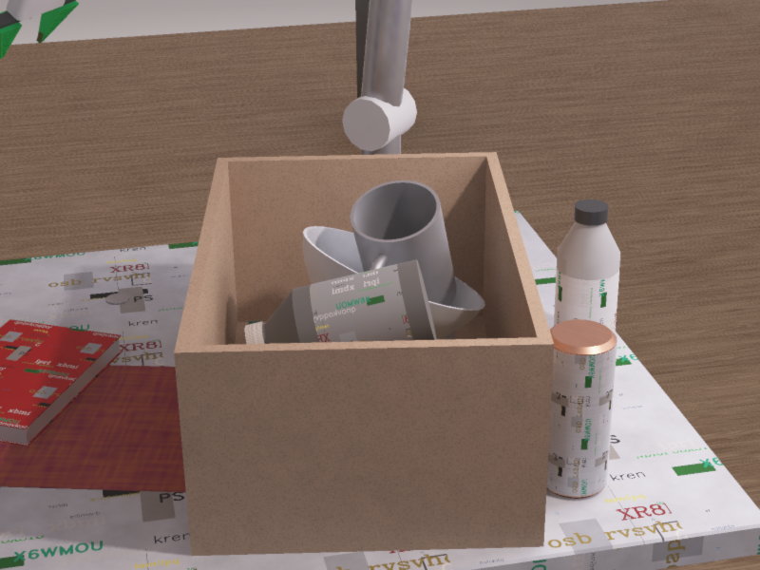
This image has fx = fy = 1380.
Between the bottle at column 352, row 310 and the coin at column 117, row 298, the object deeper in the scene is the coin.
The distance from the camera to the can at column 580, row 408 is one hundred three centimetres.
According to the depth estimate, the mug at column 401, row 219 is one hundred twenty-one centimetres from the camera.
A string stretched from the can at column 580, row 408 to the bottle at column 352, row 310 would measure nineteen centimetres.
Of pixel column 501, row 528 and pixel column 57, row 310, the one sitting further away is pixel column 57, row 310.
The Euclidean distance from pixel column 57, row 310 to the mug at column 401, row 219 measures thirty-nine centimetres.
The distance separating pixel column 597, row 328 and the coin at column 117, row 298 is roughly fifty-six centimetres.
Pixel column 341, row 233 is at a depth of one hundred twenty-three centimetres.
